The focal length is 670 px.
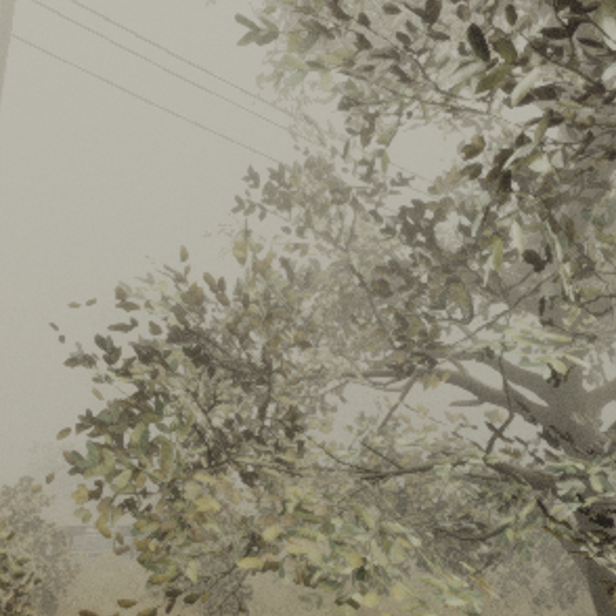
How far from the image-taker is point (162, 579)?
5626 millimetres

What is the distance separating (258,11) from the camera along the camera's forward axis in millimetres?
12994

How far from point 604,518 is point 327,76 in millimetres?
3799

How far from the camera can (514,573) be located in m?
16.8

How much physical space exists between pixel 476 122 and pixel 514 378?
422 centimetres

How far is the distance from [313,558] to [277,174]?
4.83 metres

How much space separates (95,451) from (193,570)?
135cm

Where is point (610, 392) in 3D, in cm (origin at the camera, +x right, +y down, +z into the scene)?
(399, 113, 936)

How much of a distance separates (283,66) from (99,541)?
20.9 meters

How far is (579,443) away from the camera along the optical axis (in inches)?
355

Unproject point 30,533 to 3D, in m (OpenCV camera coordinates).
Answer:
(-5.30, 4.26, 12.29)

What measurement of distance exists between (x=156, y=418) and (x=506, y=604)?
1239 cm

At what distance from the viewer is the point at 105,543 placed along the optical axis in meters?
21.3

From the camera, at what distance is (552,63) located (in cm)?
306

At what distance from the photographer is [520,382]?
9.59 metres

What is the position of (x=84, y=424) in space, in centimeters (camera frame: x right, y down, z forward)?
(-208, 107, 601)

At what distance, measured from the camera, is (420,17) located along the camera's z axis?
3.64 meters

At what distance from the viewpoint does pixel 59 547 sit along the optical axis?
13173mm
